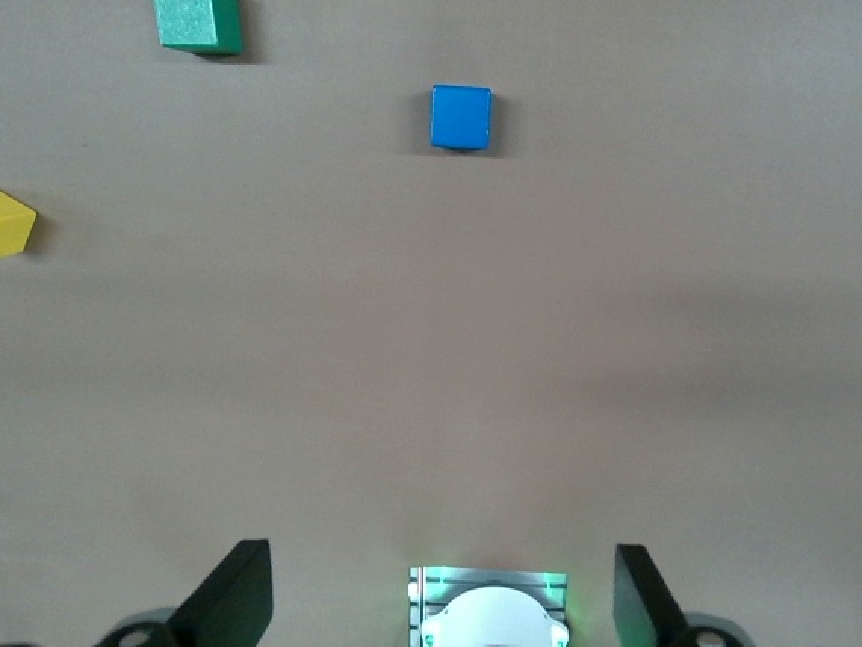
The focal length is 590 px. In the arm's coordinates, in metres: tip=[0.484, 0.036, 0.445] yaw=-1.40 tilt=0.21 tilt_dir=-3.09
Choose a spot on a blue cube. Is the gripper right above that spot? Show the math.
Blue cube: at (462, 115)
Spot straight below the gripper: (483, 259)
Error right in the picture ~ -0.017 m
Error up in the picture ~ 0.134 m
Picture right, in the arm's axes = (cos(yaw), sin(yaw)) = (cos(-1.40), sin(-1.40)) = (0.170, -0.985)
Picture up, in the arm's axes = (-sin(yaw), cos(yaw)) = (0.985, 0.170)
Move = error right * picture right + error up * picture up = -0.017 * (0.170, -0.985) + 0.134 * (0.985, 0.170) = (0.129, 0.040) m
Goal = tip + move = (0.484, 0.036) + (0.129, 0.040) = (0.613, 0.076) m
Distance to move = sqrt(0.129**2 + 0.040**2) = 0.135 m
Lined up (within 0.02 m)? 0.135 >= 0.02, so no
